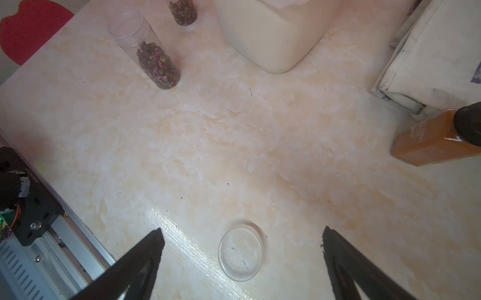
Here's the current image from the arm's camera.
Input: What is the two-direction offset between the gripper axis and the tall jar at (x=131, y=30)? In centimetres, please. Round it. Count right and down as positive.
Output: -16, -12
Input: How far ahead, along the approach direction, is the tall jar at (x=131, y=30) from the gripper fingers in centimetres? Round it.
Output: 22
